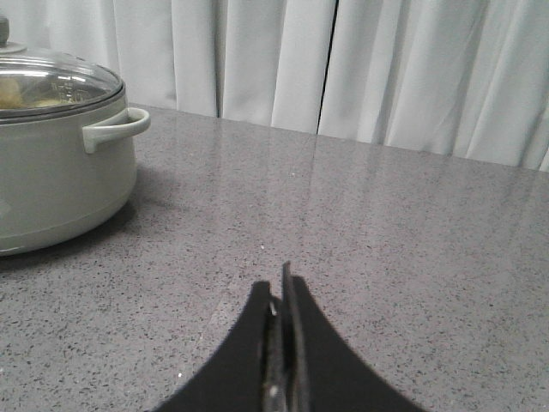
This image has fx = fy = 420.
Report the point-to-point distance between the pot seen at column 51, row 172 and the surface at column 337, row 236.
[A] 634 mm [B] 1373 mm [C] 293 mm [D] 135 mm

[C] 293 mm

Report the point-to-point distance between the surface at column 249, row 383 and the surface at column 348, row 349.
[A] 59 mm [B] 21 mm [C] 35 mm

[B] 21 mm

Report the point-to-point distance between the surface at column 476, row 257 and the surface at column 446, row 281.
[A] 8 mm [B] 16 mm [C] 33 mm [D] 69 mm

[D] 69 mm

Report the point-to-point distance between the surface at column 110, row 262 and the surface at column 479, row 386.
[A] 155 mm [B] 325 mm [C] 74 mm [D] 683 mm

[B] 325 mm

How much farther off is the surface at column 337, row 236 than the pot seen at column 51, row 172?
[A] 118 mm [B] 194 mm

[A] 118 mm

